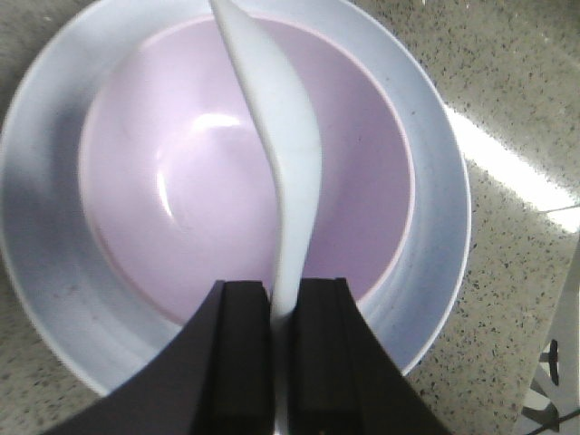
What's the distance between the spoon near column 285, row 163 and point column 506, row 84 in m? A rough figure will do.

~0.27 m.

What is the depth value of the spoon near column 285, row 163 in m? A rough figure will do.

~0.10 m.

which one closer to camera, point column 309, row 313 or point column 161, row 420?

Point column 161, row 420.

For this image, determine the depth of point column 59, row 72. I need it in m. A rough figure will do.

~0.21 m.

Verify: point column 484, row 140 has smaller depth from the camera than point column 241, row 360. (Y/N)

N.

